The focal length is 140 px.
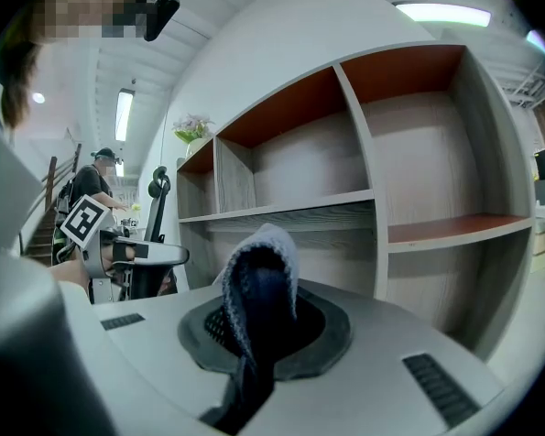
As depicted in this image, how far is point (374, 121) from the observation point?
0.21 meters

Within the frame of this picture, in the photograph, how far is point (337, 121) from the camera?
25.9cm

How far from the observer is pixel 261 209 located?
9.32 inches

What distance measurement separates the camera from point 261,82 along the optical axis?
355 millimetres

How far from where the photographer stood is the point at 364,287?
258mm

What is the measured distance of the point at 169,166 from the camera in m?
0.90

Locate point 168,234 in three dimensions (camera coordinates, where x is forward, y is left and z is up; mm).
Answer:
(983, 854, -150)

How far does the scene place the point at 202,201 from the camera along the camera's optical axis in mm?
581

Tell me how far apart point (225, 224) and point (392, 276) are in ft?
1.68

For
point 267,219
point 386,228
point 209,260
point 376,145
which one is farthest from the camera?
point 209,260

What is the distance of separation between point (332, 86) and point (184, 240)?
0.66 m

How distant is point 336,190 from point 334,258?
0.15 m

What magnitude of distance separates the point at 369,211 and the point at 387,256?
0.13 meters

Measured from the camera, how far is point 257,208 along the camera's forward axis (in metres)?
0.24

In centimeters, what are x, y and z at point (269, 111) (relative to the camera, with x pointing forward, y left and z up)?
(24.7, 0.6, 22.7)

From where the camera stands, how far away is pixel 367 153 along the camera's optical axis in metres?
0.14

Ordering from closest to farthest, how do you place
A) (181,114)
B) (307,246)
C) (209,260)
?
(307,246), (209,260), (181,114)

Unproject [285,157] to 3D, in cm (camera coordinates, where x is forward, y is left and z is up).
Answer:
(35.0, -3.5, 16.4)

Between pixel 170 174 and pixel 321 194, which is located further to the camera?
pixel 170 174

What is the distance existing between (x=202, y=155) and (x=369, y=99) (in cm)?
48.5

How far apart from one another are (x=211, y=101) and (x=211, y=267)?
0.82m

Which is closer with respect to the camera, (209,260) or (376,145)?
(376,145)

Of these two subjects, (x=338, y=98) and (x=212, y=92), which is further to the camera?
(x=212, y=92)
